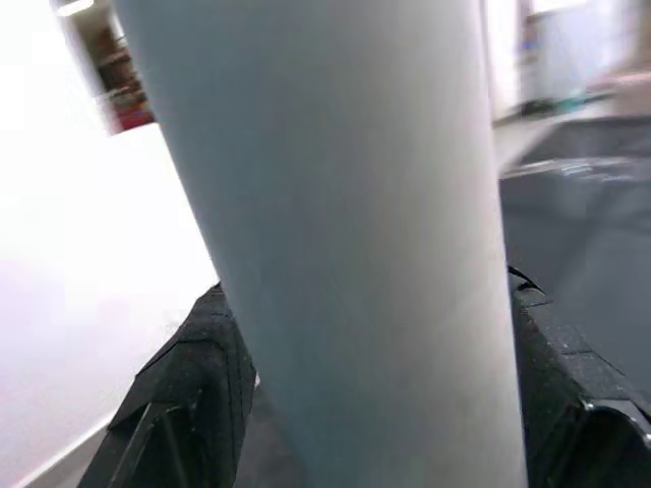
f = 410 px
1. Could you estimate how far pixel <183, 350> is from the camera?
Around 6.7 cm.
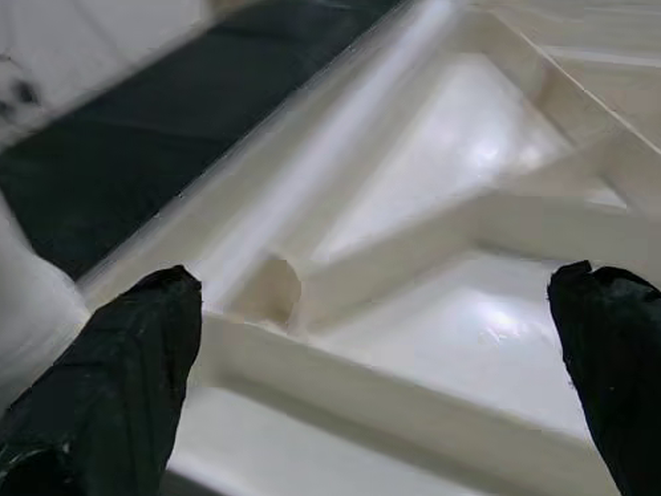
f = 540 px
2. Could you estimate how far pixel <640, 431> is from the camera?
Around 7.6 cm.
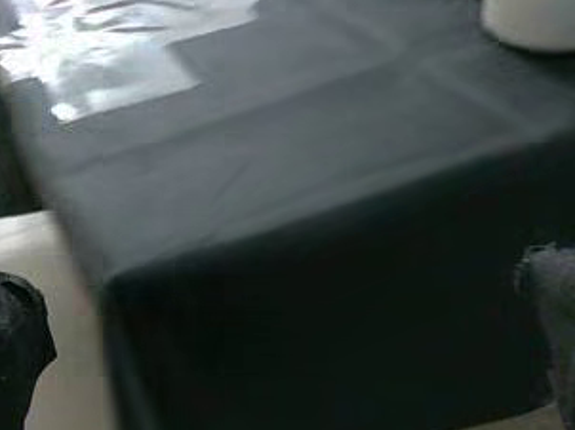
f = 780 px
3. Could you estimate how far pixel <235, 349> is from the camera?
Around 25.0 cm.
